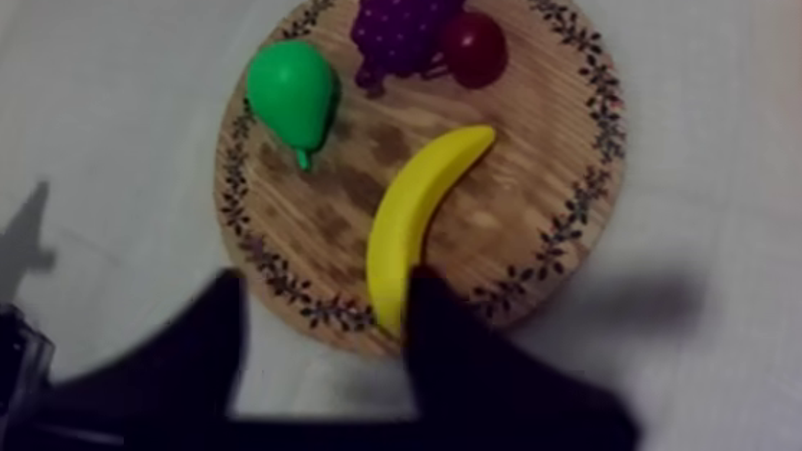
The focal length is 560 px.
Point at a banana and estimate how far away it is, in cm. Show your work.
Location: (444, 160)
Edge pixels: (373, 304), (458, 129)
Span in pixels = sqrt((458 - 373)**2 + (304 - 129)**2) = 195 px
Physical span ~ 12.0 cm
Distance from the camera = focal length * physical span / span in pixels = 560 * 12.0 / 195 = 34.5 cm
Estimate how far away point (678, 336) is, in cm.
27.9
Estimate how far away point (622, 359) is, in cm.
28.9
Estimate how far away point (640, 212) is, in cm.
31.1
